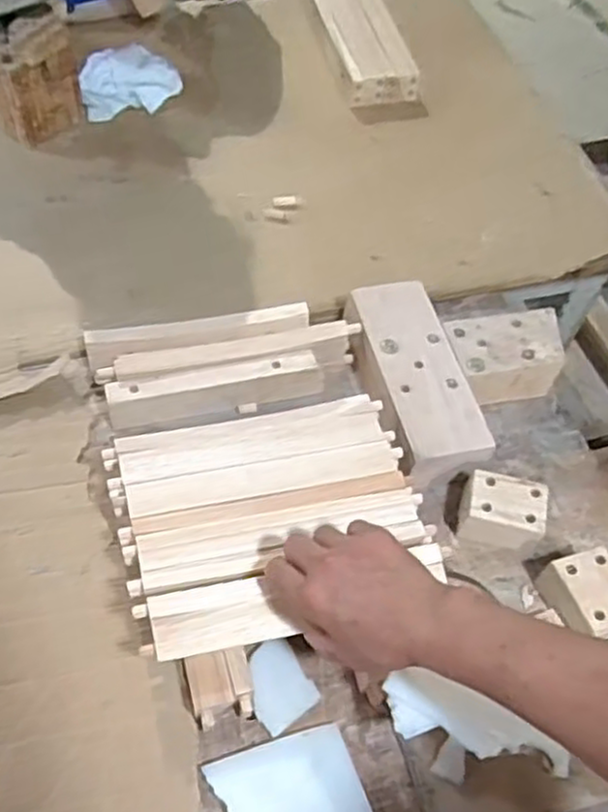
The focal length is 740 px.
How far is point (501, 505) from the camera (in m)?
0.70
